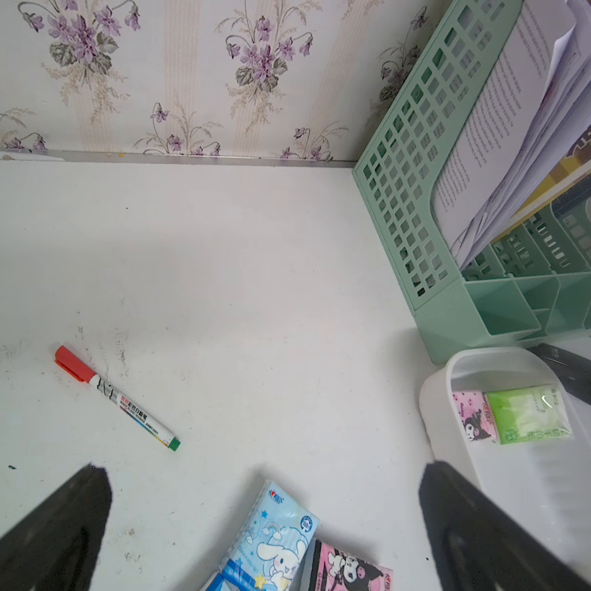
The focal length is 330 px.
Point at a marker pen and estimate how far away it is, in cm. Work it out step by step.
Pixel: (68, 360)
Edge pixels: (56, 351), (177, 447)
Span in the image = √((177 - 56)² + (447 - 351)²) = 154 px
Actual span ≈ 14.2 cm
Distance = focal length · actual span / span in the image = 330 · 14.2 / 154 = 30.4 cm
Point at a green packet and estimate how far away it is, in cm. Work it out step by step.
Pixel: (531, 417)
Edge pixels: (494, 419), (565, 410)
Span in the image = √((565 - 494)² + (419 - 410)²) = 72 px
Actual span ≈ 8.4 cm
Distance = focal length · actual span / span in the image = 330 · 8.4 / 72 = 38.5 cm
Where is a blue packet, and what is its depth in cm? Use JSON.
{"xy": [261, 563], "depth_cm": 26.5}
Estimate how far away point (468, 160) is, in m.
0.356
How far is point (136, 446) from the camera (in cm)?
30.3
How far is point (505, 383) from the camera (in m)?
0.416
